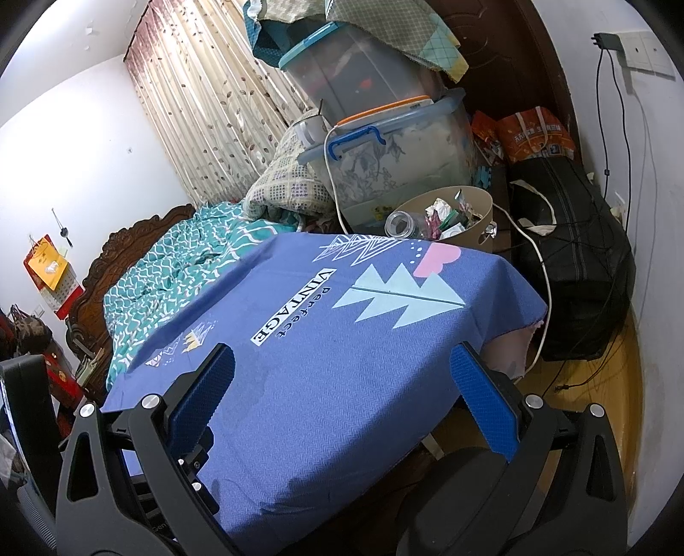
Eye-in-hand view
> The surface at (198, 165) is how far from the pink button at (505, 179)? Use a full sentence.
I can't answer that: there isn't a pink button in the photo.
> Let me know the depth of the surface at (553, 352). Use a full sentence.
The distance between the lens and the surface at (553, 352) is 24.6 inches.
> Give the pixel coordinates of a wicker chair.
I don't see the wicker chair anywhere in the frame.
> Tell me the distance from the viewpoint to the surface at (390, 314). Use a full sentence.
The distance from the camera to the surface at (390, 314) comes out to 11.2 inches.
